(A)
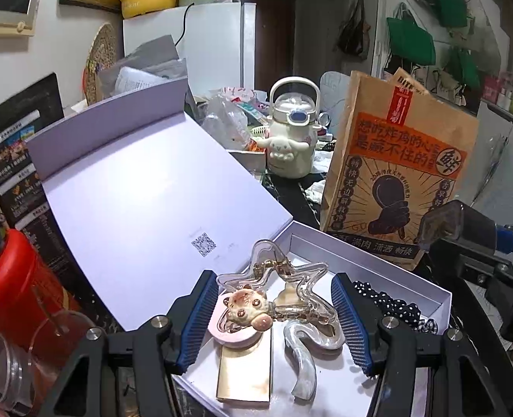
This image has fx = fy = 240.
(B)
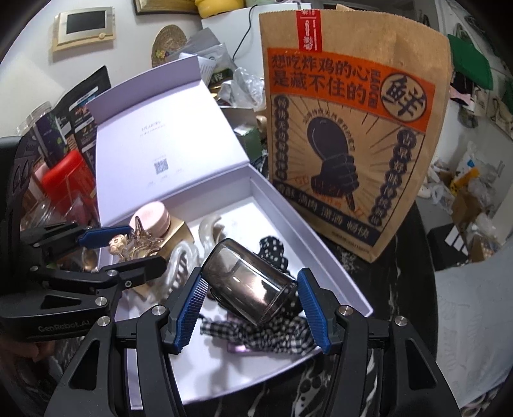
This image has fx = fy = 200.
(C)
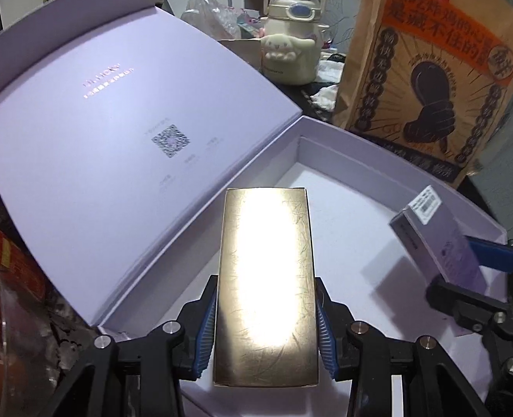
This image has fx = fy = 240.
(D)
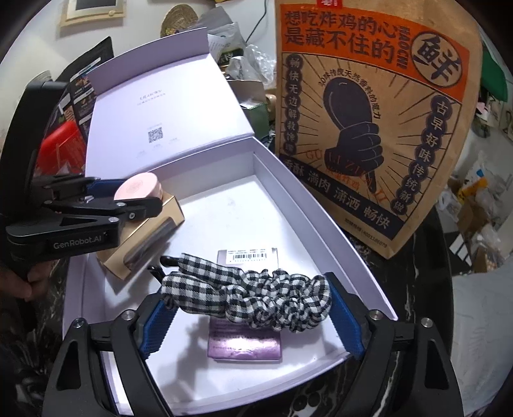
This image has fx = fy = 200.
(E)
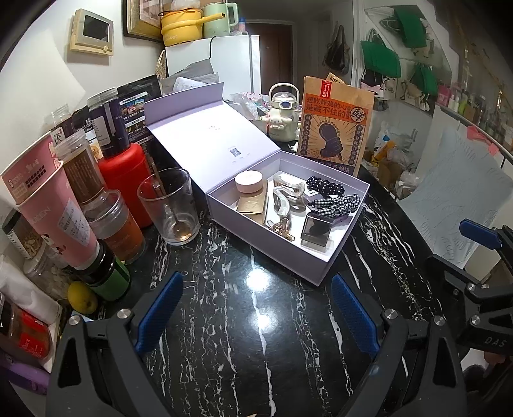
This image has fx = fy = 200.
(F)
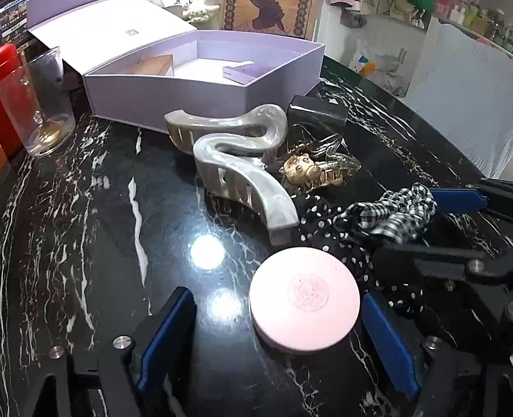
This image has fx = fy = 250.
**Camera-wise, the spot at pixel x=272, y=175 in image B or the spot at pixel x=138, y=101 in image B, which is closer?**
spot at pixel x=272, y=175 in image B

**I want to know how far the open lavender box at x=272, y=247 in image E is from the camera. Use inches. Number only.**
11.0

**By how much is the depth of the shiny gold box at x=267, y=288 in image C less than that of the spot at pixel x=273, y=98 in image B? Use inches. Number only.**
2.3

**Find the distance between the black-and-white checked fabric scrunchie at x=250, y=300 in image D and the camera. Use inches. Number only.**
3.7

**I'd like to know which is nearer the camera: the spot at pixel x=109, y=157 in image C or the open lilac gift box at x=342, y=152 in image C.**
spot at pixel x=109, y=157 in image C

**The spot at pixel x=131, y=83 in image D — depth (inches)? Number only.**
8.9

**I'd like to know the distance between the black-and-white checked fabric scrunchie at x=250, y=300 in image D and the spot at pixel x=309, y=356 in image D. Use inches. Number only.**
2.9

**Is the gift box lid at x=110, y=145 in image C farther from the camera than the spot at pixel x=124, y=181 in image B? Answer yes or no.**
No

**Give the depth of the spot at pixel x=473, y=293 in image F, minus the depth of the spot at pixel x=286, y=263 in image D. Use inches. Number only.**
-4.2

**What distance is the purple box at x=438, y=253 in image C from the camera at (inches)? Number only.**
3.9

